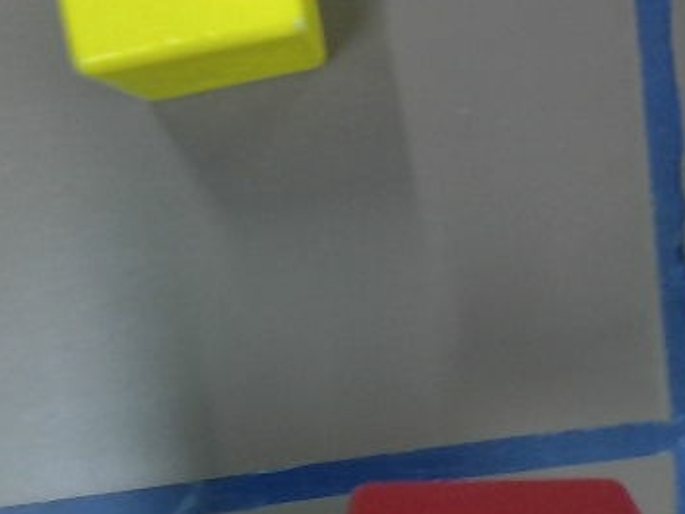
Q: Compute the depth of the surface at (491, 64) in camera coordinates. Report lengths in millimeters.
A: 236 millimetres
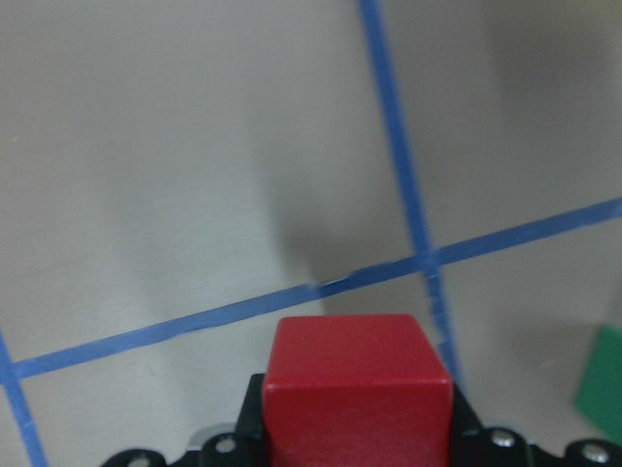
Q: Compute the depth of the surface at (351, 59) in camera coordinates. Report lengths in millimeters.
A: 230 millimetres
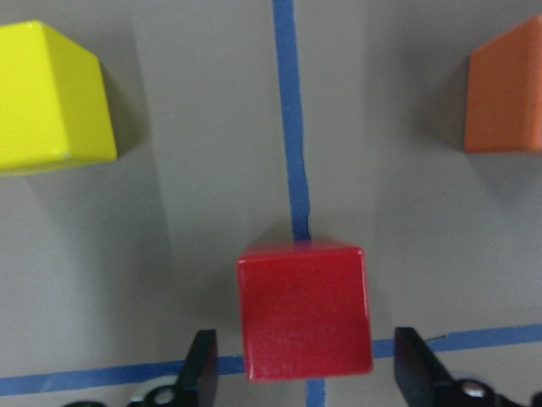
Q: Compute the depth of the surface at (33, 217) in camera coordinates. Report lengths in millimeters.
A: 196 millimetres
